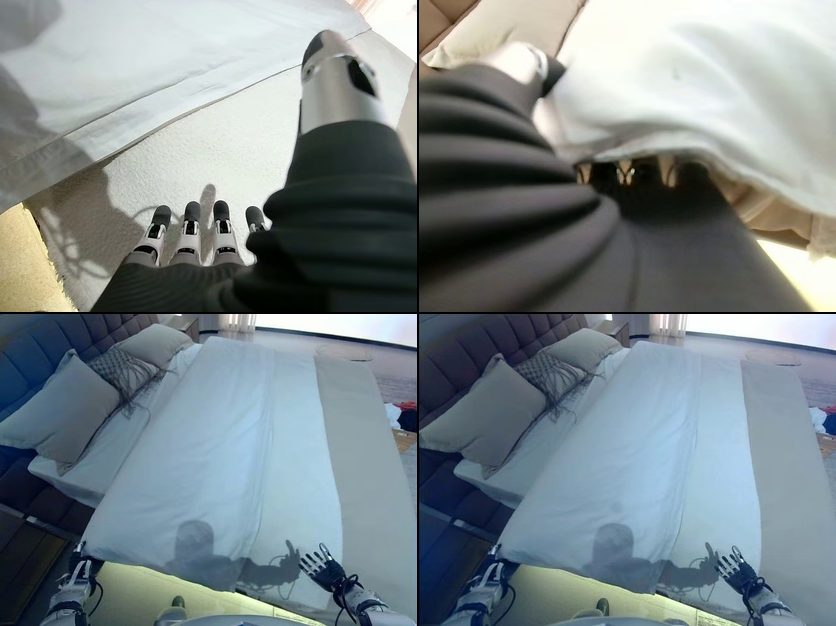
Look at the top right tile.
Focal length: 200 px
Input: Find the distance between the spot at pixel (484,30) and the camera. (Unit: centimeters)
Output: approximately 51.2 cm
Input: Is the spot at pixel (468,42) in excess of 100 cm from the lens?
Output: no
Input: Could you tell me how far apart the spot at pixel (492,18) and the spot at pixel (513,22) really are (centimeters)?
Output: approximately 5.3 cm
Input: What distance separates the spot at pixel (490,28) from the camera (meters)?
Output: approximately 0.512 m
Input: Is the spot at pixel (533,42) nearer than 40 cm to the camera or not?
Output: no
